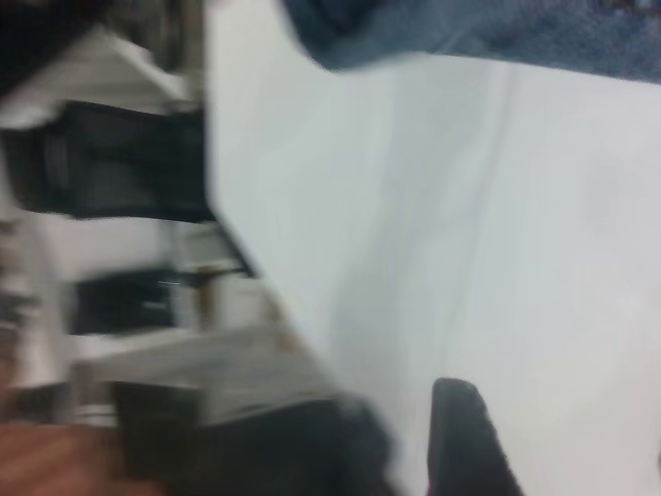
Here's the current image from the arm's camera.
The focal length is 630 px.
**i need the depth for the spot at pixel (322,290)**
Estimated at 49.9 centimeters.

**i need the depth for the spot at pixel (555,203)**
Estimated at 26.0 centimeters.

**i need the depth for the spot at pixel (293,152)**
Estimated at 52.8 centimeters.

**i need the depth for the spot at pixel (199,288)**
Estimated at 280.7 centimeters.

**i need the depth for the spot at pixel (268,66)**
Estimated at 55.6 centimeters.

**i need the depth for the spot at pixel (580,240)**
Estimated at 24.9 centimeters.

